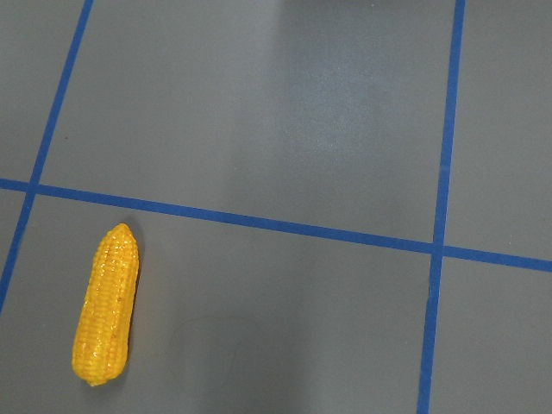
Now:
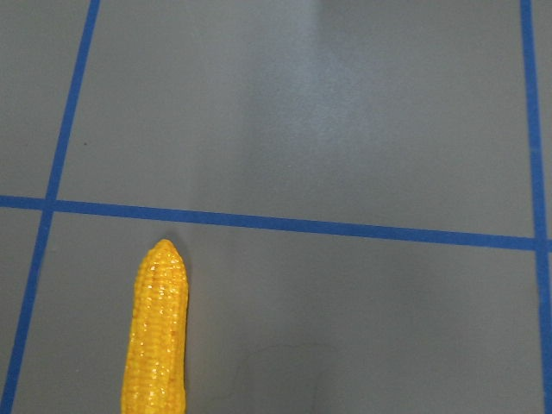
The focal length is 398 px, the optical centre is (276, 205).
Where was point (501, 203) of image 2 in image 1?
[409, 213]
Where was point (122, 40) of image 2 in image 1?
[104, 52]
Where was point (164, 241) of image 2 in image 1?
[121, 225]
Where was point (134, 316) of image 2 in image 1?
[90, 284]
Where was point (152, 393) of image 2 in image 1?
[97, 345]
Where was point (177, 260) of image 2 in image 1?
[130, 241]
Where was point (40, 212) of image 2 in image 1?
[24, 193]
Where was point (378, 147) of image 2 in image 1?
[310, 157]
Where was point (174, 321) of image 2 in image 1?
[121, 289]
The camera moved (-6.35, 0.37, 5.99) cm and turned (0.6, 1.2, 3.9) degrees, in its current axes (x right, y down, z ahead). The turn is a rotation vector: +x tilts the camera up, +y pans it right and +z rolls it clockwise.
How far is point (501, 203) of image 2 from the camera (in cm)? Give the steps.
Same point in image 1: (409, 213)
Lens distortion: small
Corrected for the turn = (409, 213) rotated by (-0.6, -1.2, -3.9) degrees = (400, 208)
Disparity in x = 400 − 501 = -101 px
Pixels from centre = 400 − 276 = 124 px
Depth = (focal length × move right − pixels from centre × move ahead) / disparity = (398 × (-6.35) − 124 × 5.99) / (-101) = (-2527.3 − 742.76) / (-101) = -3270.06 / (-101) = 32.4 cm
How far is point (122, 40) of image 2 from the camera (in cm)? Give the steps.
Same point in image 1: (104, 52)
Lens distortion: small
Corrected for the turn = (104, 52) rotated by (-0.6, -1.2, -3.9) degrees = (85, 68)
Disparity in x = 85 − 122 = -37 px
Pixels from centre = 85 − 276 = -191 px
Depth = (focal length × move right − pixels from centre × move ahead) / disparity = (398 × (-6.35) − (-191) × 5.99) / (-37) = (-2527.3 − (-1144.09)) / (-37) = -1383.21 / (-37) = 37.4 cm
